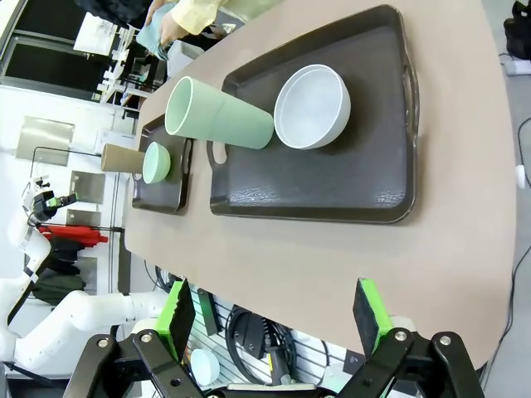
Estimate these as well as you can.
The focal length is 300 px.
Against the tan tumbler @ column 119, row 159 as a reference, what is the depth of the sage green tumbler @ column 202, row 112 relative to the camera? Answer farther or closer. Closer.
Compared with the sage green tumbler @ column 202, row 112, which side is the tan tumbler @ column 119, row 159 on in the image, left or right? Left.
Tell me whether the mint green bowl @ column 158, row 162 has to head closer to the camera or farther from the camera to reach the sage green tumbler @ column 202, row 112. Closer.
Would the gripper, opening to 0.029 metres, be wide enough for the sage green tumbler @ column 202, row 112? Nope.
